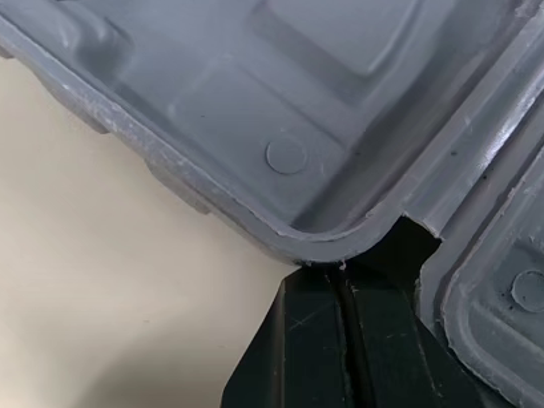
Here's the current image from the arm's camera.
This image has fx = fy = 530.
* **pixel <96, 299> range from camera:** 0.101 meters
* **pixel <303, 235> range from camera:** 0.083 meters
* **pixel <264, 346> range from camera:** 0.069 meters
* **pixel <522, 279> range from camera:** 0.098 meters
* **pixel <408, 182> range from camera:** 0.084 meters
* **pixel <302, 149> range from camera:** 0.110 meters
